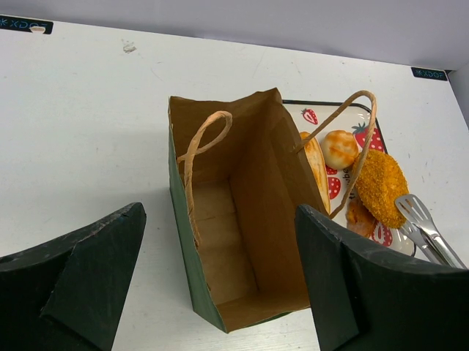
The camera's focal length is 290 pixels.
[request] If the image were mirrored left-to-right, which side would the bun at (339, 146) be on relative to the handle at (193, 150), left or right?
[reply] left
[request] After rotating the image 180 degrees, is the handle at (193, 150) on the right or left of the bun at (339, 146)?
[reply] right
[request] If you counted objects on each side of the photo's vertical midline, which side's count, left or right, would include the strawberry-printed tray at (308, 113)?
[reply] right
